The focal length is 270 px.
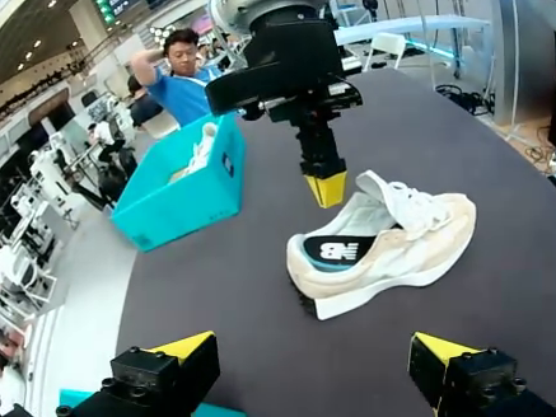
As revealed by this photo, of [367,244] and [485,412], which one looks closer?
[485,412]

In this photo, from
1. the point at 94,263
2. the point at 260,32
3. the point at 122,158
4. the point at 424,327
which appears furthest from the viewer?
the point at 122,158

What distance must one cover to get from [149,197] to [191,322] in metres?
0.28

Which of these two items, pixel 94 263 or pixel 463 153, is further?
pixel 94 263

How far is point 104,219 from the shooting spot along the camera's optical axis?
1026mm

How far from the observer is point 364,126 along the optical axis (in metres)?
0.67

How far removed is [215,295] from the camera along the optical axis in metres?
0.46

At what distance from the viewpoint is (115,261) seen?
2.361 ft

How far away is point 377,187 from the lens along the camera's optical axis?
27.8 centimetres

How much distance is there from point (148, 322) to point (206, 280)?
0.541 feet

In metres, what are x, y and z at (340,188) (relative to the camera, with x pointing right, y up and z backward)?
(0.059, 0.019, -0.253)

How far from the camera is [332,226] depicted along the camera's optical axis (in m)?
0.35

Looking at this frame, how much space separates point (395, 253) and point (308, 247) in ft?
0.34

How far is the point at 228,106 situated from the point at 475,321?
14.38 inches

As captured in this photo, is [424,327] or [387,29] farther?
[387,29]

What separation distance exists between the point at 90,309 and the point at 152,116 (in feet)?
7.39

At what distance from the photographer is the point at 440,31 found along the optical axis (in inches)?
110.42

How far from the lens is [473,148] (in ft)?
1.52

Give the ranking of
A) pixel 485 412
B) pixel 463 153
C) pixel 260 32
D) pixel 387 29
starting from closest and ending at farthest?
pixel 485 412
pixel 260 32
pixel 463 153
pixel 387 29

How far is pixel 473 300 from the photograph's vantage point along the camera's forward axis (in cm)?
27.1

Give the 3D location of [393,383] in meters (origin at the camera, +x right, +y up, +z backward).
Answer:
(0.133, -0.207, -0.248)

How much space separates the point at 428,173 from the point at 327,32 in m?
0.38

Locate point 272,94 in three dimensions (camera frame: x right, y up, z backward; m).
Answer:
(-0.006, 0.086, -0.191)
